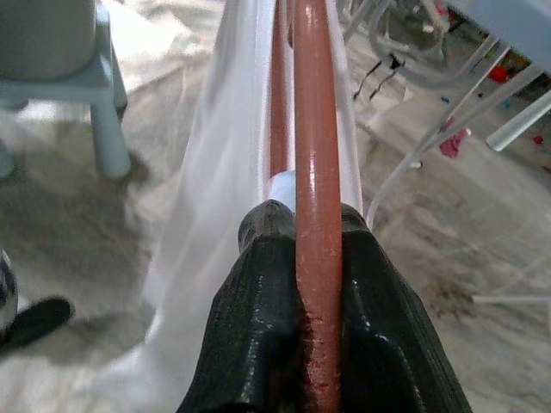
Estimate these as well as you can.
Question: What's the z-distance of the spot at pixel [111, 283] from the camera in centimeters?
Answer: Maybe 80.5 cm.

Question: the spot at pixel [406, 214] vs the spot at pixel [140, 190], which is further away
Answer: The spot at pixel [406, 214] is further.

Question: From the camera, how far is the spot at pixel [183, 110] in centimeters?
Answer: Looks like 112.1 cm.

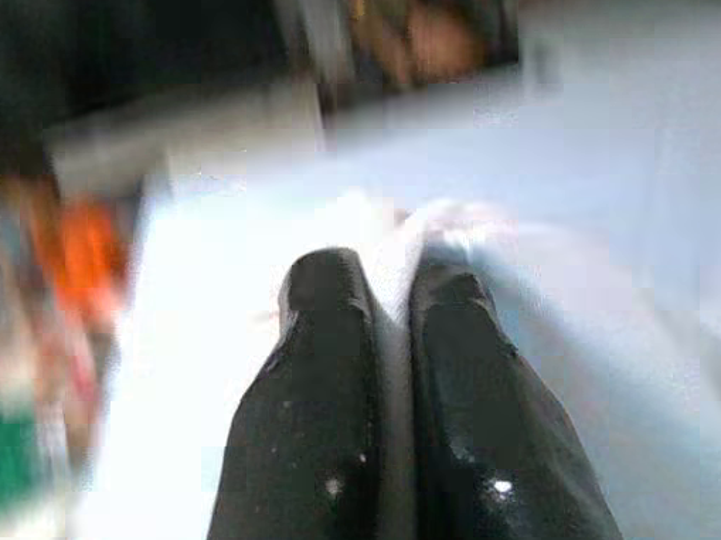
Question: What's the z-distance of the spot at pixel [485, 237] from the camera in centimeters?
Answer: Maybe 9.9 cm.

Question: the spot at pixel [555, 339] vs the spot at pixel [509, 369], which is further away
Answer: The spot at pixel [555, 339] is further.

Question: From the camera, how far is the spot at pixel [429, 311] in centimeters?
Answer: Looks like 7.4 cm.

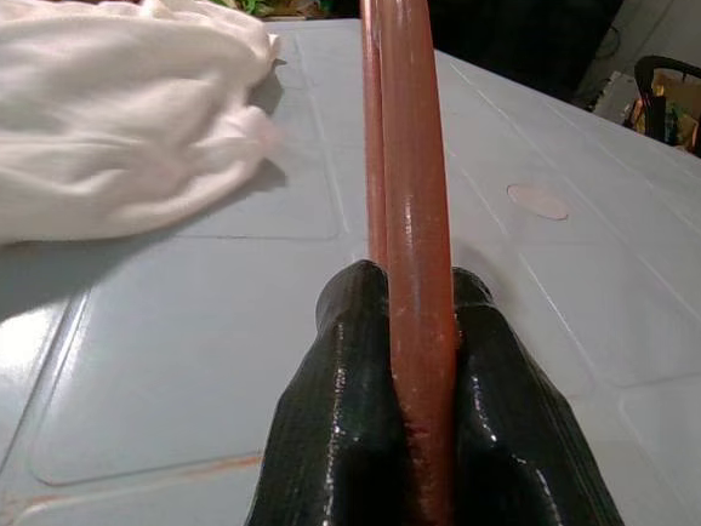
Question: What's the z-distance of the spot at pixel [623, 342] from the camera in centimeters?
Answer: Maybe 25.6 cm.

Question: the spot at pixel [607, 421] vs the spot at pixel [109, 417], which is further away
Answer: The spot at pixel [607, 421] is further.

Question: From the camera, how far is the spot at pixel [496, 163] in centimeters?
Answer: Looks like 41.4 cm.

